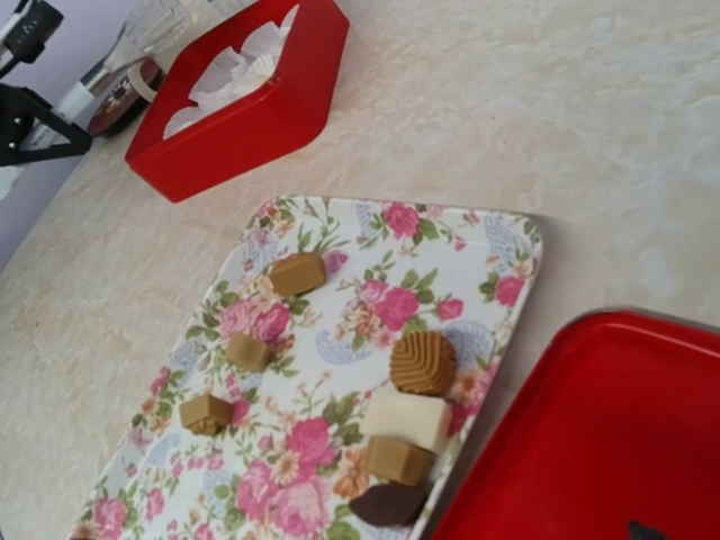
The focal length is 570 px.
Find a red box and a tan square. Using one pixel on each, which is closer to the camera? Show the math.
Red box: at (281, 117), depth ≈ 41.4 cm
Tan square: at (245, 353), depth ≈ 30.4 cm
Comparison: 30.4 < 41.4
Closer to the camera: tan square
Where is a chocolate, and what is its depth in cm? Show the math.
Position in the image: (423, 360)
Opposite edges: (390, 363), (456, 363)
Size in the image = 456 − 390 = 66 px
Physical size ≈ 2.8 cm
Distance = focal length × physical size / size in the image = 570 × 2.8 / 66 = 24.2 cm
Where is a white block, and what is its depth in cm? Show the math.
Position in the image: (411, 419)
Opposite edges: (402, 439), (413, 395)
Size in the image = √((413 − 402)² + (439 − 395)²) = 45 px
Physical size ≈ 1.9 cm
Distance = focal length × physical size / size in the image = 570 × 1.9 / 45 = 24.1 cm
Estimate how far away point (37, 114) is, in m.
0.43
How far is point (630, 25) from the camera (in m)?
0.31
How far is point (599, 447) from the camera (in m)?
0.20
